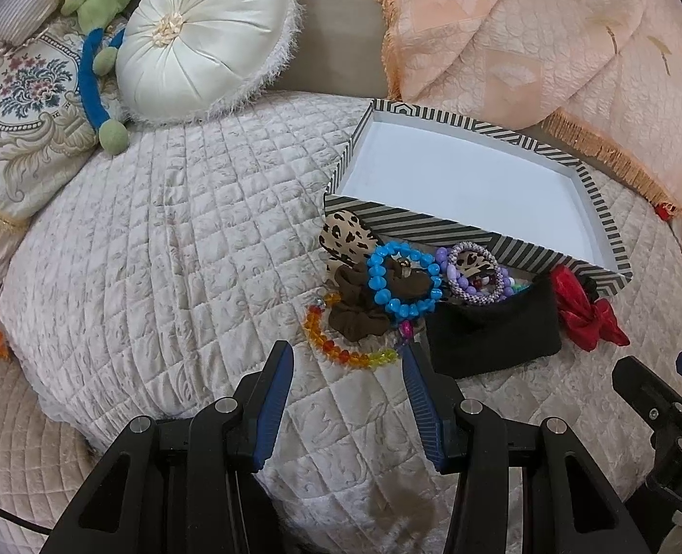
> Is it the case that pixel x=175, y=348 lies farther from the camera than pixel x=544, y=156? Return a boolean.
False
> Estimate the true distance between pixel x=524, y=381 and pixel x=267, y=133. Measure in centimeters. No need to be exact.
41 centimetres.
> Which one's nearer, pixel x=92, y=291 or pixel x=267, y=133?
Pixel x=92, y=291.
